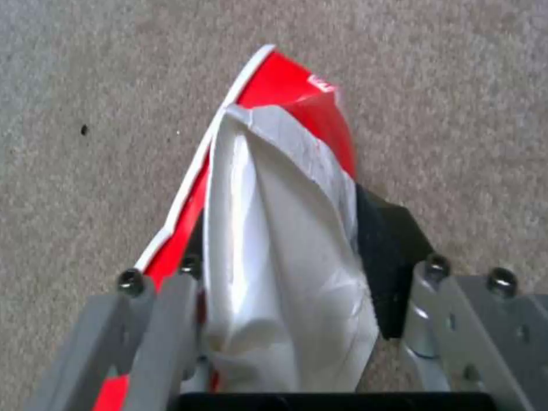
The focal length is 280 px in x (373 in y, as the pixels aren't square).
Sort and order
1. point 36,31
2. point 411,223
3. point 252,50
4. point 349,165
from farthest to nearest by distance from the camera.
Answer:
point 36,31 → point 252,50 → point 349,165 → point 411,223

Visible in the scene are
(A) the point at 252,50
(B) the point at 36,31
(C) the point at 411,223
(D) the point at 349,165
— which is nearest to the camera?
(C) the point at 411,223

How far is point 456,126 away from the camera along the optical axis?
0.139 meters

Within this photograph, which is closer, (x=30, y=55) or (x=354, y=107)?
(x=354, y=107)

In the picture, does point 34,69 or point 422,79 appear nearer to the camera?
point 422,79

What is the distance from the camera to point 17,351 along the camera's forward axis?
162 millimetres

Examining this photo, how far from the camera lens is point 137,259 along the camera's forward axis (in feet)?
0.518

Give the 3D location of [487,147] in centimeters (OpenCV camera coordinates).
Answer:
(10.3, -2.1, 13.5)

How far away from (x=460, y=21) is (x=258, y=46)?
0.362 feet

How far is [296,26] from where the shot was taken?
0.168 metres

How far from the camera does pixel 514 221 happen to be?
12.7cm

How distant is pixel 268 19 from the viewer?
0.172m

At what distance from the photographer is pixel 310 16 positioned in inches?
6.58

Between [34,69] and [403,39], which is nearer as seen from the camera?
[403,39]

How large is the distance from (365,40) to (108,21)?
171 mm

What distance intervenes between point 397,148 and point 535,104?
65 mm

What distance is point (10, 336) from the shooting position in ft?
0.538

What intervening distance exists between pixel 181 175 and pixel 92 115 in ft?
0.240

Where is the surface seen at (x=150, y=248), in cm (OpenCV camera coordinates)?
(-6.6, 1.7, 15.1)

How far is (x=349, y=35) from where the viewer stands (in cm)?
16.0

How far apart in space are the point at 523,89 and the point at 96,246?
0.234 m

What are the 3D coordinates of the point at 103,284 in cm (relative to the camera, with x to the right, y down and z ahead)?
(-9.6, 3.3, 15.9)

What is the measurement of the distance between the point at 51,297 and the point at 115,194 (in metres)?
0.057
